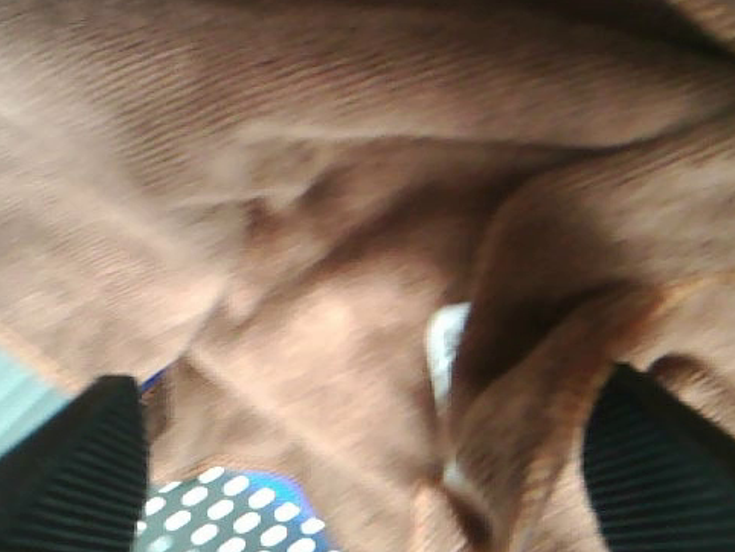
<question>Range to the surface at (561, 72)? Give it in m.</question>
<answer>about 0.116 m</answer>
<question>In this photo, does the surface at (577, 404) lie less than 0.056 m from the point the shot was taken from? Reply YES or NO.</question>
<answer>NO</answer>
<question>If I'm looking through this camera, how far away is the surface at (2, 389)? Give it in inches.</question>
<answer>about 10.6 in</answer>
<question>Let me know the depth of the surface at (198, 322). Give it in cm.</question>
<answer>about 17.7 cm</answer>
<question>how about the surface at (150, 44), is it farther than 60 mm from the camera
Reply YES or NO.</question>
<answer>YES</answer>
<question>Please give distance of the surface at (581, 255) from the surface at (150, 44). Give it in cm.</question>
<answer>about 8.1 cm</answer>
